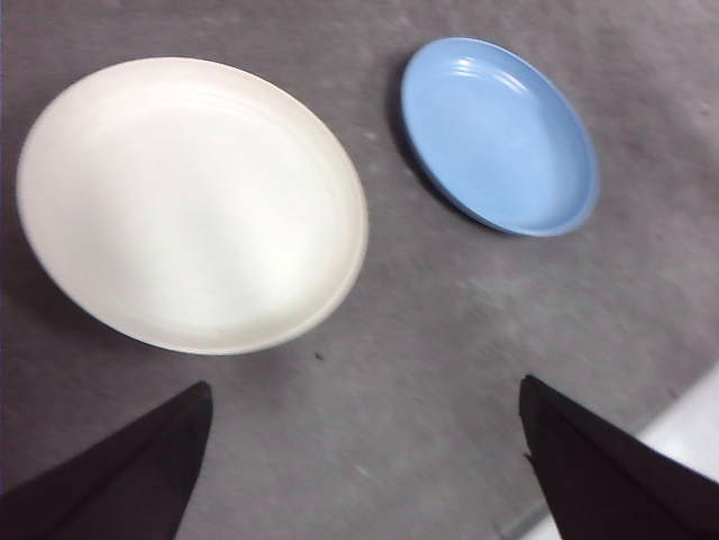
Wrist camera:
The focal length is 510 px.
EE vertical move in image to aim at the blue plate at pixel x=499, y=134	Up.
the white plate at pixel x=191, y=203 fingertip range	251 millimeters.
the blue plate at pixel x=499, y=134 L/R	Right.
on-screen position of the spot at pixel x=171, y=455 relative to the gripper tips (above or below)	Below.
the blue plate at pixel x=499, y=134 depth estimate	479 millimeters.
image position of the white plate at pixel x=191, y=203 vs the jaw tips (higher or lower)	Higher.
